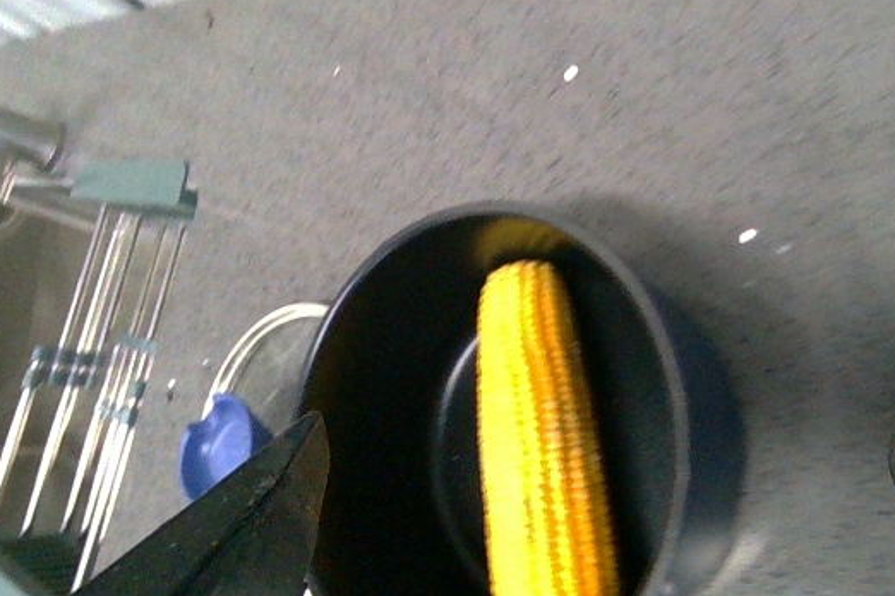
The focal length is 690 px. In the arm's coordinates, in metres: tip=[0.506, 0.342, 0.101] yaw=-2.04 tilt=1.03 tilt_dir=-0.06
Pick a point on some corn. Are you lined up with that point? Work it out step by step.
Corn: pixel (546, 500)
Where the gripper would land, going straight down: (835, 501)
Offset right in the image ~ -0.093 m
Offset up in the image ~ -0.001 m
Image right, in the arm's axes = (cos(yaw), sin(yaw)) = (cos(-2.04), sin(-2.04)) = (-0.452, -0.892)
Image up, in the arm's axes = (-sin(yaw), cos(yaw)) = (0.892, -0.452)
Move = offset right * image right + offset up * image up = -0.093 * (-0.452, -0.892) + (-0.001) * (0.892, -0.452) = (0.041, 0.083) m
Goal = tip + move = (0.506, 0.342) + (0.041, 0.083) = (0.547, 0.425) m
Distance to move = sqrt(0.041**2 + 0.083**2) = 0.093 m
Lined up (within 0.02 m)? 0.093 >= 0.02, so no
